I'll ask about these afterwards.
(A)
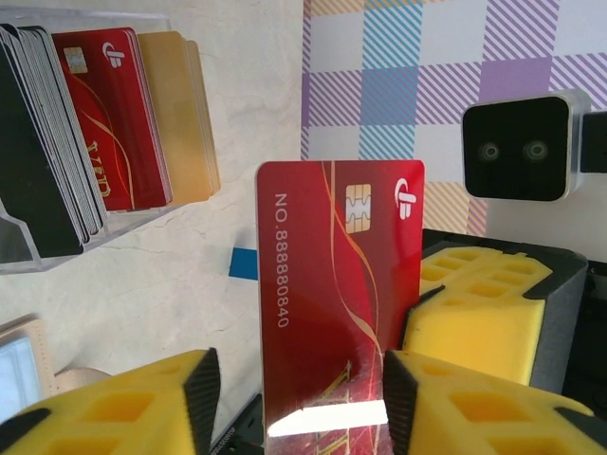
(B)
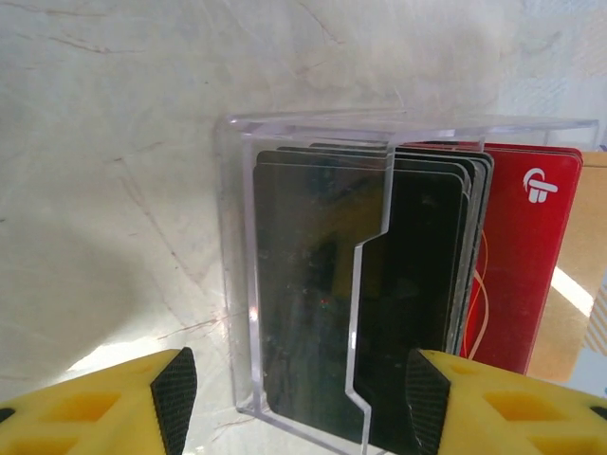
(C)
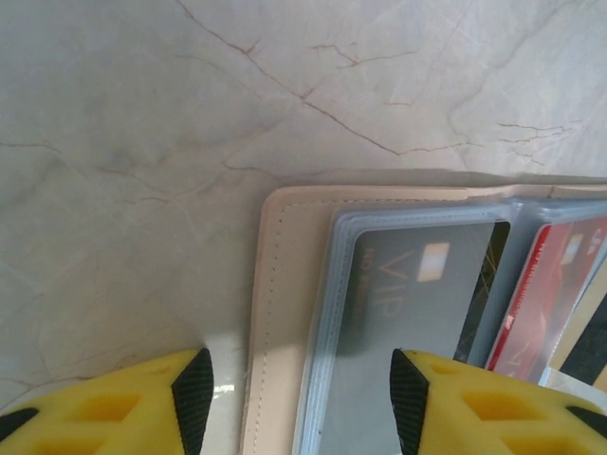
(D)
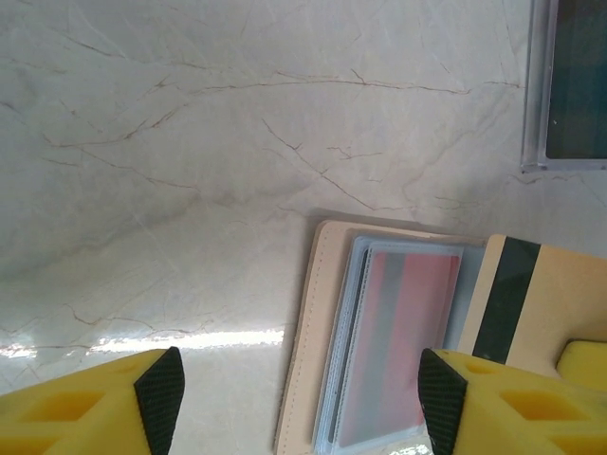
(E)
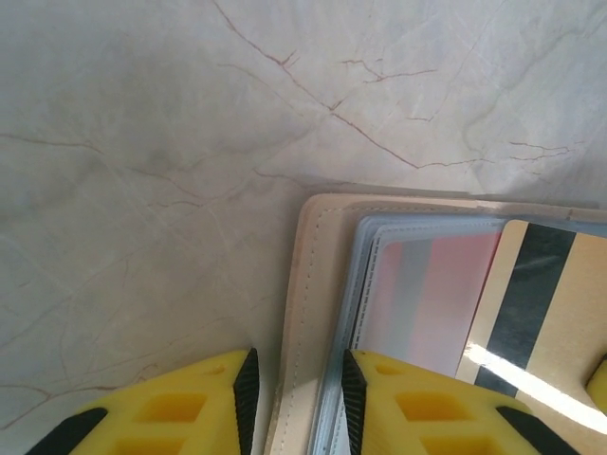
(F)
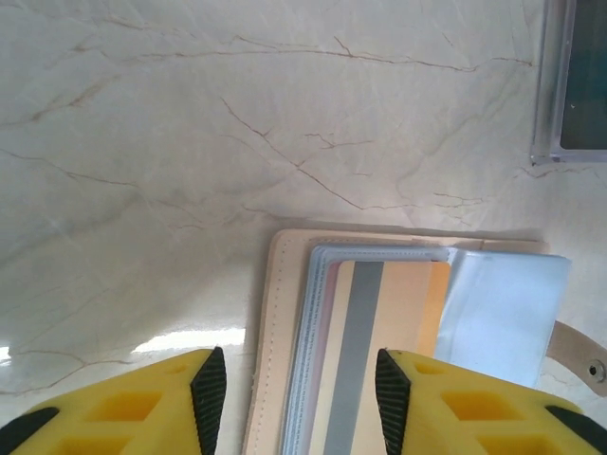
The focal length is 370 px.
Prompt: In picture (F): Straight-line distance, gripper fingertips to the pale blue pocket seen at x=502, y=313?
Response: 0.12 m

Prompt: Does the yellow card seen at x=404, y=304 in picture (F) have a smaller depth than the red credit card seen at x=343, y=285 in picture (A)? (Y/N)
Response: N

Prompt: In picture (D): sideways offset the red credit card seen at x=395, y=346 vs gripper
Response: Right 0.04 m

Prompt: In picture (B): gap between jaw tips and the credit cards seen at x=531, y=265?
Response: 0.08 m

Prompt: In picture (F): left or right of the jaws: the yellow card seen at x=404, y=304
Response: Right

